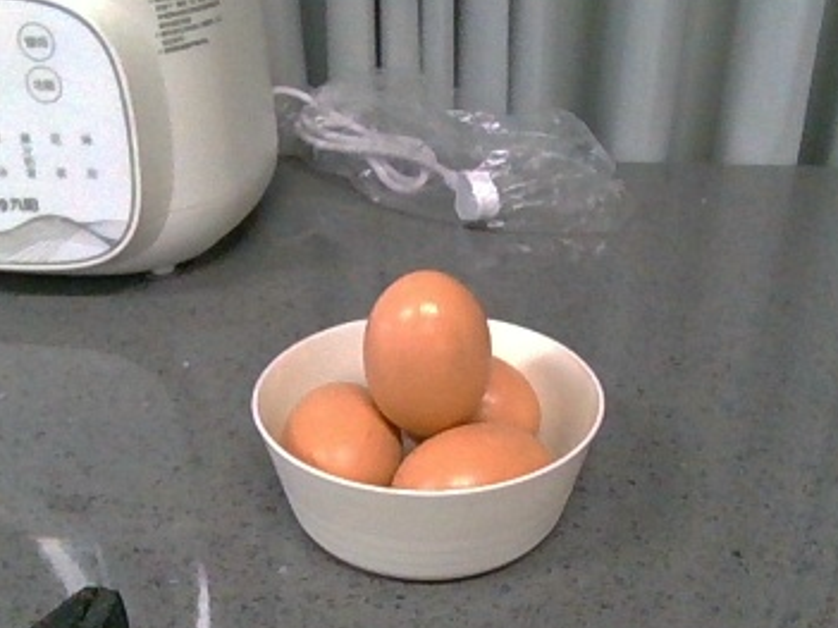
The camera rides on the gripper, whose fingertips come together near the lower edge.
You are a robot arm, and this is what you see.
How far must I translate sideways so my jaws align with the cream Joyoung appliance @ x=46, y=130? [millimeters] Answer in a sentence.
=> The off-center distance of the cream Joyoung appliance @ x=46, y=130 from the gripper centerline is 186 millimeters left.
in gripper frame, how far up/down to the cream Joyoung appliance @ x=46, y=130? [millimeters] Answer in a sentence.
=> In the tool frame, the vertical correction needed to align with the cream Joyoung appliance @ x=46, y=130 is 44 millimeters down.
